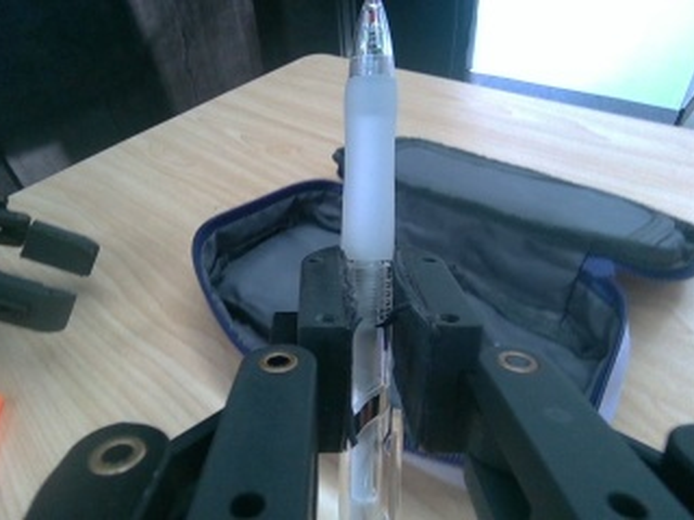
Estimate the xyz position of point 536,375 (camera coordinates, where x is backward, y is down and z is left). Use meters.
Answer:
(-0.069, 0.017, -0.027)

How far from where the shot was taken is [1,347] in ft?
0.889

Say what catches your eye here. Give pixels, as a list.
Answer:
- clear pen [365,163]

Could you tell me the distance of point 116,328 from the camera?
0.902 feet

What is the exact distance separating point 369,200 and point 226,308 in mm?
169

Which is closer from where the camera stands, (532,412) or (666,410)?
(532,412)

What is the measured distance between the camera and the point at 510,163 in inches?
14.55

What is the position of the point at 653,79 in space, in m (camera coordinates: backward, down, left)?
(-1.578, -0.595, -1.006)

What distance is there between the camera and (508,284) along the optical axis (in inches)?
10.10

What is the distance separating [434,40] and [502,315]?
1.776 metres

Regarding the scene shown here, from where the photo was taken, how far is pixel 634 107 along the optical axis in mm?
1657

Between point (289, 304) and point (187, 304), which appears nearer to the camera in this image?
point (289, 304)

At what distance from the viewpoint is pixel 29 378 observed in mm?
252

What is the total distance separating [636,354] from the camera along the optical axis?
23.2 centimetres

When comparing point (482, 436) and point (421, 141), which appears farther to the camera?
point (421, 141)

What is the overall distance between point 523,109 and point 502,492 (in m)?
0.429

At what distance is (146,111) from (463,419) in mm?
1283

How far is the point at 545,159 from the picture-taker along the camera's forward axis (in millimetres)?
368
